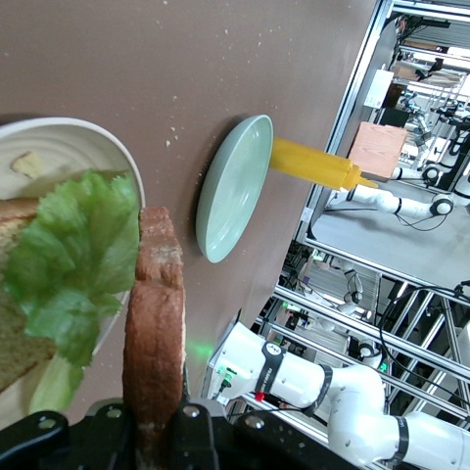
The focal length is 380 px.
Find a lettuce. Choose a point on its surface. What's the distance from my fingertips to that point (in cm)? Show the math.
Where the fingertips would meet: pixel (161, 382), depth ~ 16.4 cm
Lettuce: pixel (72, 274), depth ~ 20.3 cm
Forward = object depth - fingertip depth = 20.3 - 16.4 = 3.9 cm
Right of the fingertips ~ -5.0 cm
Down from the fingertips ~ -4.3 cm
Total distance = sqrt(forward**2 + right**2 + down**2) = sqrt(3.9**2 + (-5.0)**2 + (-4.3)**2) = 7.7 cm
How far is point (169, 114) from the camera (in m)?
0.316
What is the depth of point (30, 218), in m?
0.189
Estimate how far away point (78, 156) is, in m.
0.222
